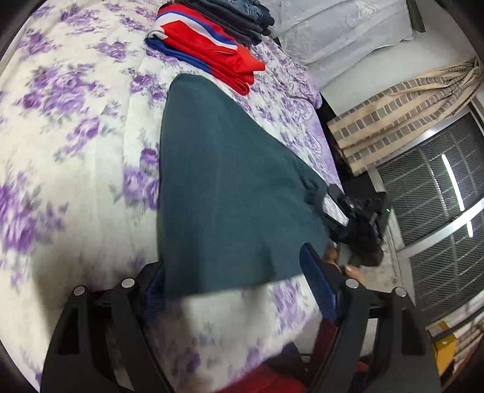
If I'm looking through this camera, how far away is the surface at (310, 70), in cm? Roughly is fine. 80 cm
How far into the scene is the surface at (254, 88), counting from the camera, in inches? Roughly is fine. 15 in
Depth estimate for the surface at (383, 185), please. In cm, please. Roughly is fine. 83 cm
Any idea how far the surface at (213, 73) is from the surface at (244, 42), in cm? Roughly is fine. 21 cm
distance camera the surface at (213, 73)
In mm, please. 242 mm
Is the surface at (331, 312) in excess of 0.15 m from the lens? no
